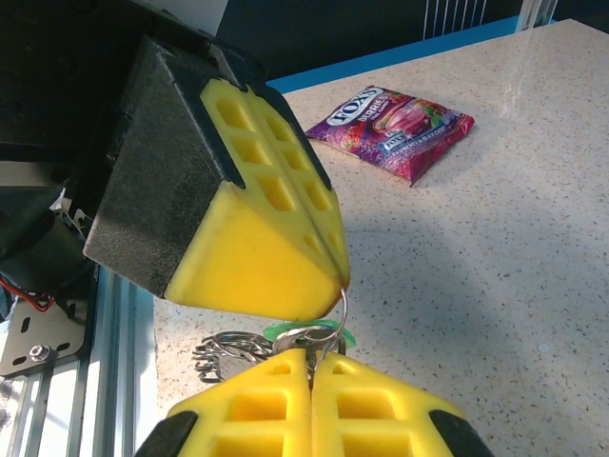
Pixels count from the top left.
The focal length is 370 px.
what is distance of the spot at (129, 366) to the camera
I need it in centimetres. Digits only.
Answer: 30.3
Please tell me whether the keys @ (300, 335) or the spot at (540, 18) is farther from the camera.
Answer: spot at (540, 18)
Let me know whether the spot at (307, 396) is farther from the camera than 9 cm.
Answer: nope
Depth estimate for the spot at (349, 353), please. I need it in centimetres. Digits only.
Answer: 28.2
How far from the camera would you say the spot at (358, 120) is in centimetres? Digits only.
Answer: 44.2
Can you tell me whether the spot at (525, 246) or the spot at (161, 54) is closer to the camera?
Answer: spot at (161, 54)
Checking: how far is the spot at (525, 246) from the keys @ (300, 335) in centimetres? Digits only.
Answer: 30.2
